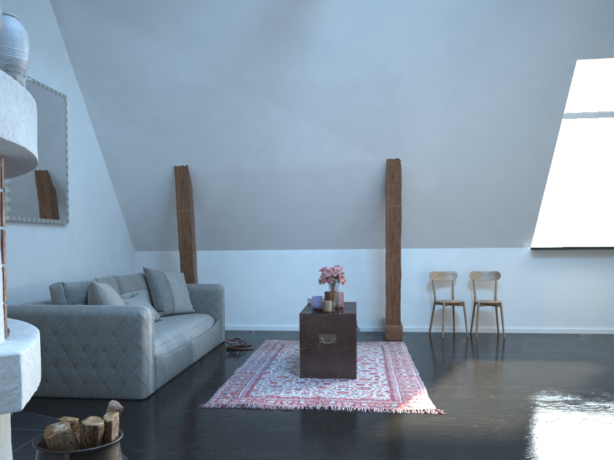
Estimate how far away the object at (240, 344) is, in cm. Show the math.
Edge pixels: (225, 344), (251, 345)
True size ~ 25.1 cm
Size in the image = sqrt((251 - 225)**2 + (345 - 344)**2) = 26 px
Focal length ~ 590 px
Distance = focal length * true size / size in the image = 590 * 25.1 / 26 = 569.6 cm
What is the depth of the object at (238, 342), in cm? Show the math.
Edge pixels: (225, 345), (251, 345)
True size ~ 25.7 cm
Size in the image = 251 - 225 = 26 px
Distance = focal length * true size / size in the image = 590 * 25.7 / 26 = 583.2 cm
